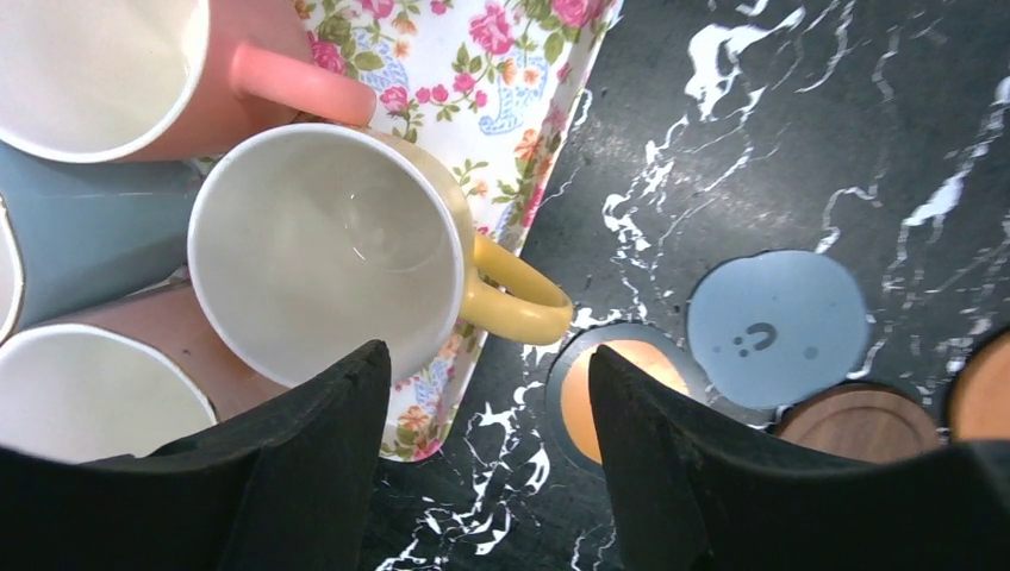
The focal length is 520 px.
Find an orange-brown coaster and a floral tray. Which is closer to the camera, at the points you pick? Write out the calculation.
Orange-brown coaster: at (860, 422), depth ~ 26.0 cm
Floral tray: at (474, 66), depth ~ 22.7 cm
Comparison: 22.7 < 26.0
Closer to the camera: floral tray
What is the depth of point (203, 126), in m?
0.154
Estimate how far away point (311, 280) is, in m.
0.189
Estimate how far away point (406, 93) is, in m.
0.231
